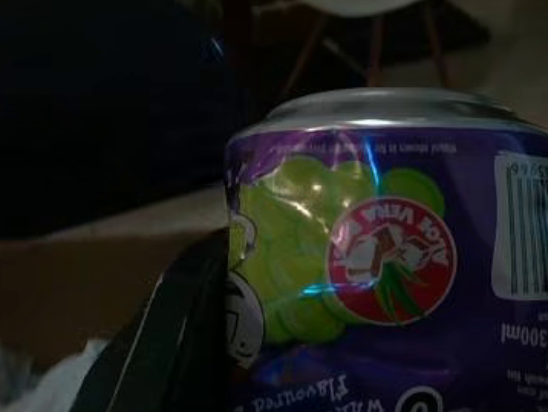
Question: What's the camera's distance to the purple drink can near column 392, row 300? Round it.
Answer: Around 3 inches.

Question: Depth to the spot at pixel column 534, row 305, please. Round it.
Answer: Around 3 inches.

Question: Estimate the distance that separates the purple drink can near column 392, row 300 and the spot at pixel column 207, row 276. Round it.
Answer: Around 1 inch.

Question: Judge whether the spot at pixel column 306, row 134 lies more than 6 inches away from the camera.
Answer: No.

